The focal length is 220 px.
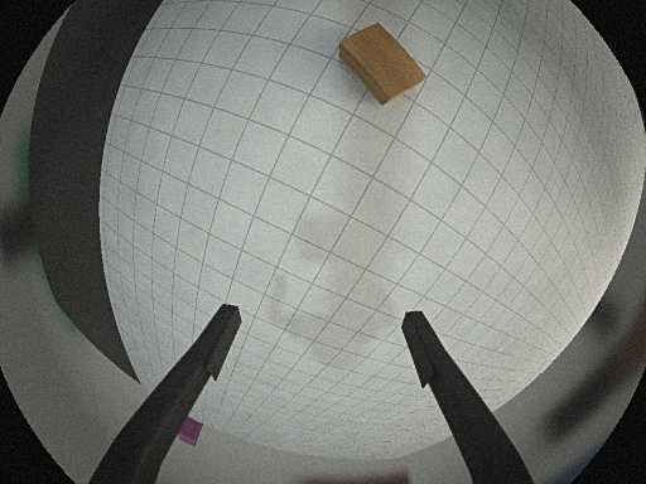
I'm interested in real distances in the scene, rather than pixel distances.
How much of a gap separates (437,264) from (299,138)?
0.167m

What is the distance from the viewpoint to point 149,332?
265 millimetres

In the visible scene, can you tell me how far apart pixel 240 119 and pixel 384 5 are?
0.539 feet

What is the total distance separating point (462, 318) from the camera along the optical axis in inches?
8.46

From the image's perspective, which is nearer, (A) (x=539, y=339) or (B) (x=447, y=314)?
(B) (x=447, y=314)

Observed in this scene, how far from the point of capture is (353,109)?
5.55 inches

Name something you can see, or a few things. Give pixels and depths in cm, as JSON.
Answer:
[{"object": "block", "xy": [380, 63], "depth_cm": 10.5}]

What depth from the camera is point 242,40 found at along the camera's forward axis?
11.6 cm

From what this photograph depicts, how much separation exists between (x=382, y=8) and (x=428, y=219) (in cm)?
19.8

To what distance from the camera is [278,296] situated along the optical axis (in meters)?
0.210

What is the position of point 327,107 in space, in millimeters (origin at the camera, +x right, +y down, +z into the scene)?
(3, -102, 142)

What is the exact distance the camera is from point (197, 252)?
0.196 m

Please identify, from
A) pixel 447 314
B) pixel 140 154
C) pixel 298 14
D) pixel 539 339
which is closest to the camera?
pixel 298 14

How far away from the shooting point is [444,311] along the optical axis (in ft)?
0.692

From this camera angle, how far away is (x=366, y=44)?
10.0cm

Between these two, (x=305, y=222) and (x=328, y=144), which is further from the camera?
(x=305, y=222)

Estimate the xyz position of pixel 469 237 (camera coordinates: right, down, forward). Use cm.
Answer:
(14.3, -0.4, 17.5)

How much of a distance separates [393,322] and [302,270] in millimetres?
116
